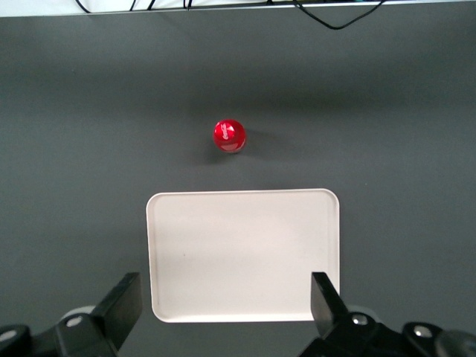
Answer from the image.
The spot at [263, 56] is 0.0 centimetres above the table.
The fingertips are 41.0 centimetres off the table.
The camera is 56.2 centimetres above the table.
